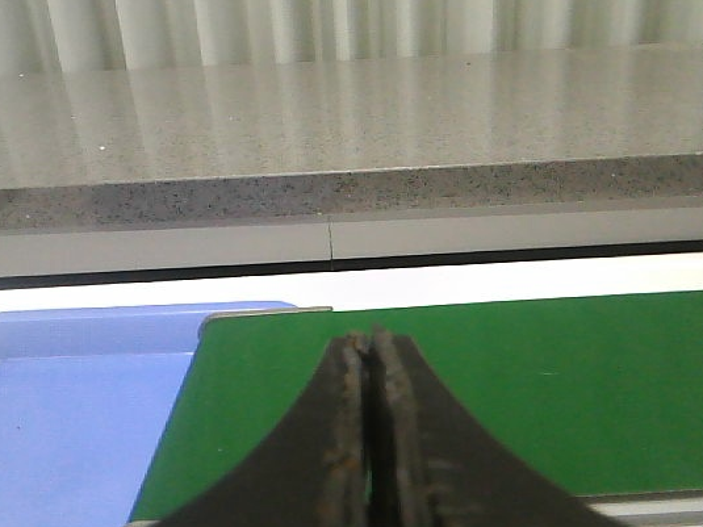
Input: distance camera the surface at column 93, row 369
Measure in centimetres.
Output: Approximately 46.6 centimetres
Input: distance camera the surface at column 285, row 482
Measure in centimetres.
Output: Approximately 7.0 centimetres
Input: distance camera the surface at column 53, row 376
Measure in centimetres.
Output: Approximately 46.3 centimetres
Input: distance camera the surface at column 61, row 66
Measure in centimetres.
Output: Approximately 107.6 centimetres
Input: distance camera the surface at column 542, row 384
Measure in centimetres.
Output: Approximately 31.6 centimetres
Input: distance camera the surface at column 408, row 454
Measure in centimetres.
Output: Approximately 7.8 centimetres
